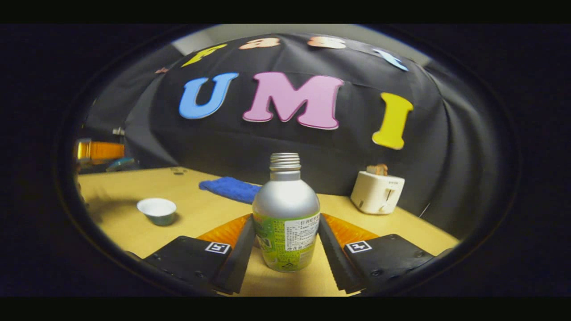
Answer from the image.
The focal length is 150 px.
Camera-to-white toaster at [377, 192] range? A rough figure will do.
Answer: 386mm.
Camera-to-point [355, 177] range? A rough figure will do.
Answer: 566mm.
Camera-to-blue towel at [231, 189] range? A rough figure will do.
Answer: 436mm.
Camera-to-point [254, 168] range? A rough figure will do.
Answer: 595mm.
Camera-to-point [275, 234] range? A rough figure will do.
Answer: 117mm.
